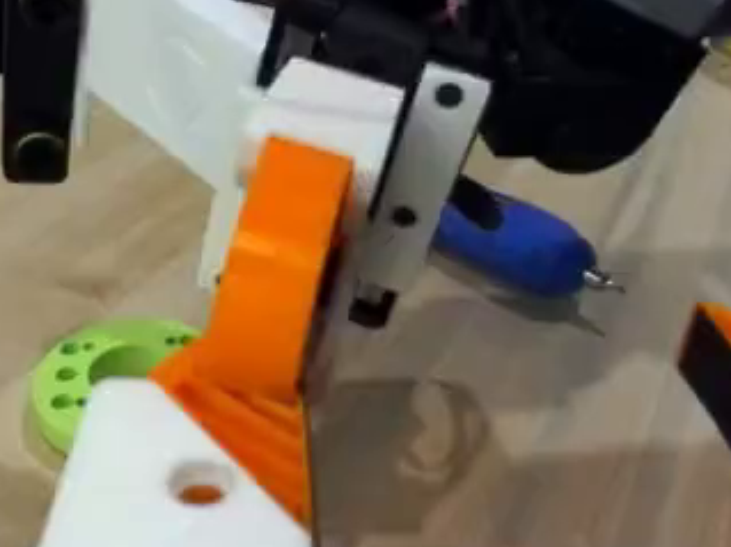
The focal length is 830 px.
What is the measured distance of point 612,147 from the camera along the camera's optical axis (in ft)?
1.028

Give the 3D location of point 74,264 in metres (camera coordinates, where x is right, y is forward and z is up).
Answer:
(-0.176, 0.492, 0.005)

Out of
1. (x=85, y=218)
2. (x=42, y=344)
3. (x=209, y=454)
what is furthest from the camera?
(x=85, y=218)

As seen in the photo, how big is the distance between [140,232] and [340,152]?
0.375m

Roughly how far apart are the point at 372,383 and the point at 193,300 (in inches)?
4.65

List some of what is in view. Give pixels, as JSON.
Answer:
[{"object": "screwdriver", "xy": [516, 239]}]

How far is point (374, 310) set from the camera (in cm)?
26.8

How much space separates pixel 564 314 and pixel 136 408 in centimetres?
39.1

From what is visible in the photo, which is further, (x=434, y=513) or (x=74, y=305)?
(x=74, y=305)

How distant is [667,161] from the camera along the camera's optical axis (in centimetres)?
65.4

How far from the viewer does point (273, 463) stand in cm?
11.4

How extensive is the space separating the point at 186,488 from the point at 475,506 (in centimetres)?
27.1

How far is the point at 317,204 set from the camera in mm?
161

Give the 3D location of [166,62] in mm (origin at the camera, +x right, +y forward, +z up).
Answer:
(-68, 277, 71)

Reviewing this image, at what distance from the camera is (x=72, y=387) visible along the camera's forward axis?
1.227ft

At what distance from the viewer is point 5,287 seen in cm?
46.8

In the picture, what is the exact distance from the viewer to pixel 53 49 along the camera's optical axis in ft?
0.954

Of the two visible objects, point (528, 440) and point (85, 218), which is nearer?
point (528, 440)
